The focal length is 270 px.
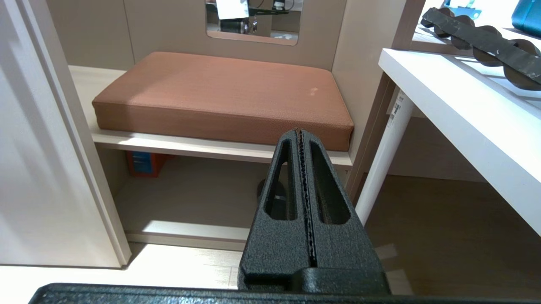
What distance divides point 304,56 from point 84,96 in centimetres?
78.1

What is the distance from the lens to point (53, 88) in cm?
51.8

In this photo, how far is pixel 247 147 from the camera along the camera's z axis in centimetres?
73.8

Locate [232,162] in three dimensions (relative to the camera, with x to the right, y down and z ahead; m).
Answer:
(-0.174, 0.044, 1.209)

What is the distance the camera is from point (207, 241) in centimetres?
91.8

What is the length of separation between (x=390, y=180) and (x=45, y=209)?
51.43 inches

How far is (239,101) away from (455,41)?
1.673ft

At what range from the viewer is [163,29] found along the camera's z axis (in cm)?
99.4

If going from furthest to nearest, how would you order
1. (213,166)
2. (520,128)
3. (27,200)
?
(213,166) > (27,200) > (520,128)

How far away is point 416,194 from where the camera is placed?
1.252 metres

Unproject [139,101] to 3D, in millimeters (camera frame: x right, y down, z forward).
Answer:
(-343, -134, 701)

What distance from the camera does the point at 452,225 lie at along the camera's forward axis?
3.780ft

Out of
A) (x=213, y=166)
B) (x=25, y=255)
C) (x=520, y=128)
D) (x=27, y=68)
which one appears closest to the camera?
(x=520, y=128)

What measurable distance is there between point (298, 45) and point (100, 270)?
102.3 cm

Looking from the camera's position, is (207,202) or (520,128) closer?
(520,128)

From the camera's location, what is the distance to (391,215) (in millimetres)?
1153

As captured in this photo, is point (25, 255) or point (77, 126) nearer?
point (77, 126)

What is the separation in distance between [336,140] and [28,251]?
3.143ft

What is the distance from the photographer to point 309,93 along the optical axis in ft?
2.778

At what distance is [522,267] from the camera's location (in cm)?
104.4

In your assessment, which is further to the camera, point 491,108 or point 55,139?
point 55,139

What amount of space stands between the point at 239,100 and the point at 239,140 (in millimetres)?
112

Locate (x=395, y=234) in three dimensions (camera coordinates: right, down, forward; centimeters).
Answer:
(49.8, 32.9, 108.8)
